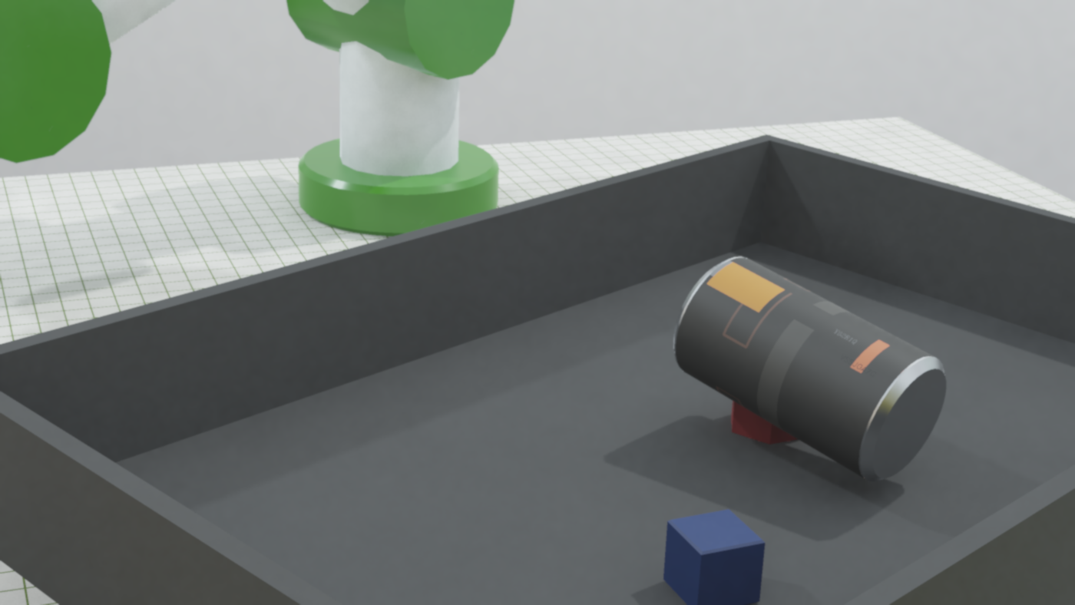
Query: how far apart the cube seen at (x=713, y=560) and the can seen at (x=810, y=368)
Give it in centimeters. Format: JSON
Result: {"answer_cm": 13.2}
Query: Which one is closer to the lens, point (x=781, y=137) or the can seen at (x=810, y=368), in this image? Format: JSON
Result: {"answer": "can seen at (x=810, y=368)"}
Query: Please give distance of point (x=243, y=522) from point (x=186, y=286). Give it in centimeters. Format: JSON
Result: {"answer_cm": 31.2}
